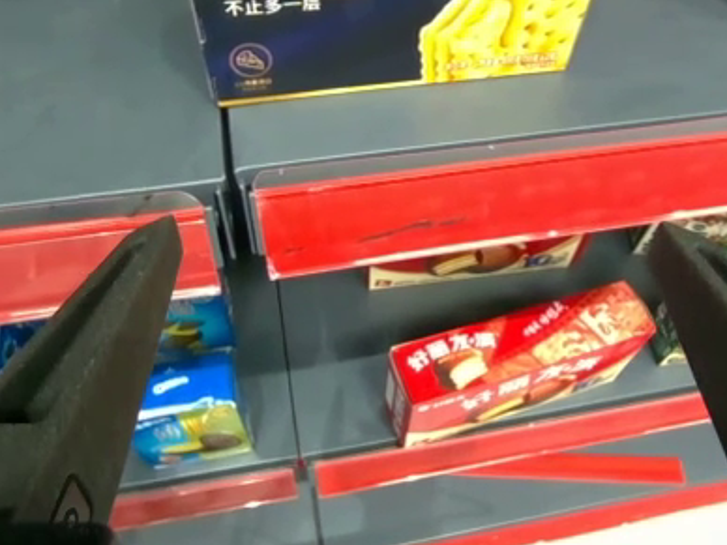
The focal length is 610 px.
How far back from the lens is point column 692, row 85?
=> 24.8 centimeters
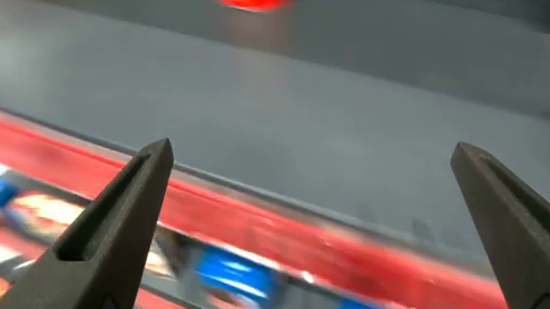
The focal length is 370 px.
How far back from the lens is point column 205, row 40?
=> 30.1 centimeters
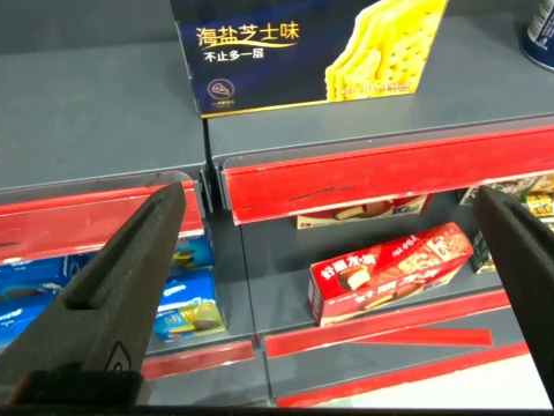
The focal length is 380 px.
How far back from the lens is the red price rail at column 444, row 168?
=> 24.0 centimeters
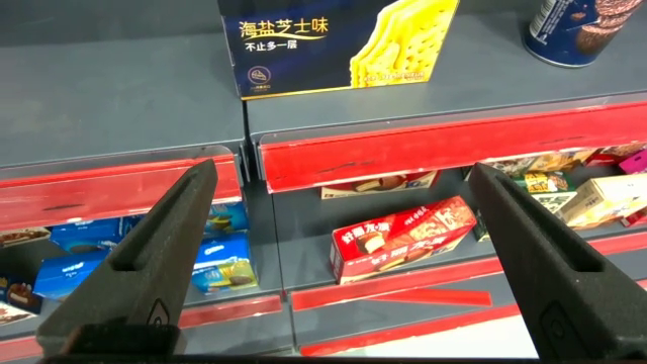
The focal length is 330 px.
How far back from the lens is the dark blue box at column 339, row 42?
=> 21.1 centimeters
